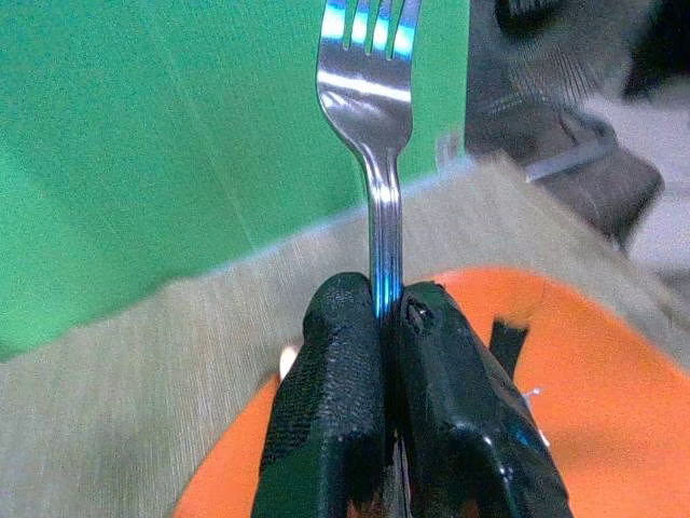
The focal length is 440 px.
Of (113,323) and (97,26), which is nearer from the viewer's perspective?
(97,26)

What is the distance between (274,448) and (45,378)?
282mm

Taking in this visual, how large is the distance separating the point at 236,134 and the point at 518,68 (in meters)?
0.490

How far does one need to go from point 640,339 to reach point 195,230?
0.781 ft

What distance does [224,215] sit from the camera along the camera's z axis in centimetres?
26.5

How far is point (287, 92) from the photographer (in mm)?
232

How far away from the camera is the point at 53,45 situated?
0.180 metres

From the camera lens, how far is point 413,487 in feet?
0.212

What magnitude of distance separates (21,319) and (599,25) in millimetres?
744

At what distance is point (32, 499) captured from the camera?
0.742 feet

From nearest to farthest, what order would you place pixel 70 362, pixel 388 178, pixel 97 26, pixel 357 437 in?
pixel 357 437 → pixel 388 178 → pixel 97 26 → pixel 70 362

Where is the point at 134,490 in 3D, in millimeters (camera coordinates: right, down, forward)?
(-107, 117, 219)

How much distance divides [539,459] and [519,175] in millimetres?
287

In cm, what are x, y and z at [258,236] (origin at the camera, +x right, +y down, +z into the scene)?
(-5.8, -1.4, 28.7)

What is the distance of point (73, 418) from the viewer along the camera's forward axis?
252 millimetres

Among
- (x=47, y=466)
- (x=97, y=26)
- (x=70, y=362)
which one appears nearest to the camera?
(x=97, y=26)

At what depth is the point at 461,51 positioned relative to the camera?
0.260 m

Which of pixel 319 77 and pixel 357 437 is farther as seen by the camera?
pixel 319 77

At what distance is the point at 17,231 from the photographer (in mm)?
220

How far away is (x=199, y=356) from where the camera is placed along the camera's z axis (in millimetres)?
263

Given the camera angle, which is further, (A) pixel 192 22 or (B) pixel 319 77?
(A) pixel 192 22

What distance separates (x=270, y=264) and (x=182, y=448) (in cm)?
12.4

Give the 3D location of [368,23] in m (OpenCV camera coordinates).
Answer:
(0.005, -0.063, 0.117)
